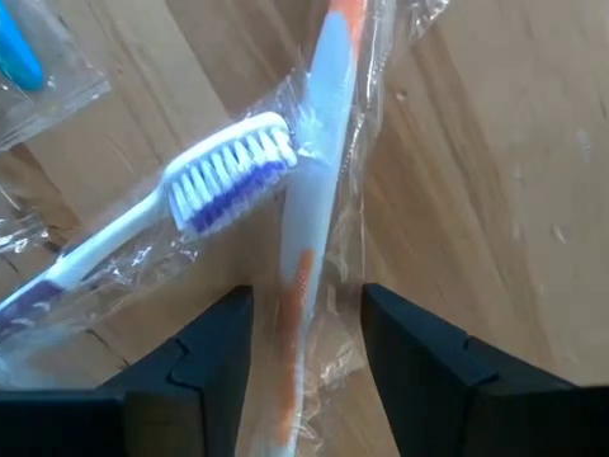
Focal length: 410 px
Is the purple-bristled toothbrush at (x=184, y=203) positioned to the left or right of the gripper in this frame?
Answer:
Left
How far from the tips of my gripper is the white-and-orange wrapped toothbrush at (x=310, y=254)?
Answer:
About 19 millimetres
